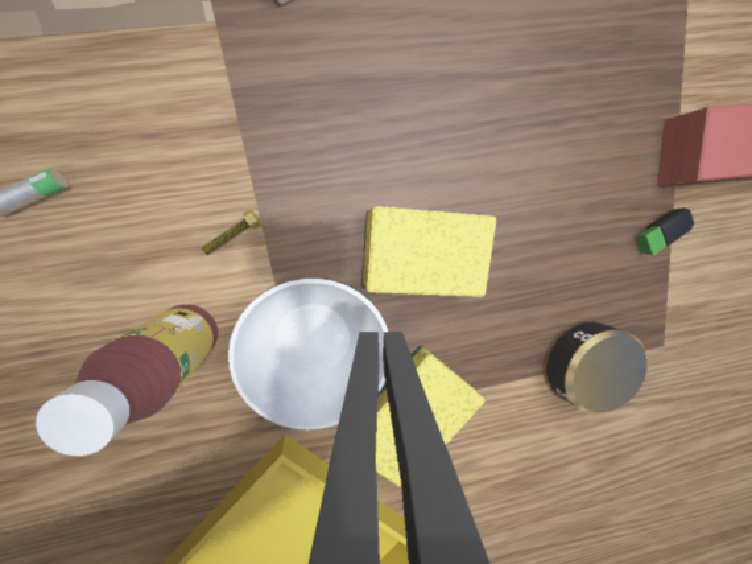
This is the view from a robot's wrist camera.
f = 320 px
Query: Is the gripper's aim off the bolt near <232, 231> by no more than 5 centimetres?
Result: No
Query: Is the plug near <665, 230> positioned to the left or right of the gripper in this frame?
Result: Right
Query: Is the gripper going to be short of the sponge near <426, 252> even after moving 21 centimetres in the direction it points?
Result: No
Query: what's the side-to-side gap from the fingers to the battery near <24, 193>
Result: 24.0 centimetres left
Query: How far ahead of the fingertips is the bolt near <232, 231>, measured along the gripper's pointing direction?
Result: 11.3 centimetres
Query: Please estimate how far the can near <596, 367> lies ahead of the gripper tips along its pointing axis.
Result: 9.3 centimetres
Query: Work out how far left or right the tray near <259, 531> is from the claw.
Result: 11.0 centimetres left
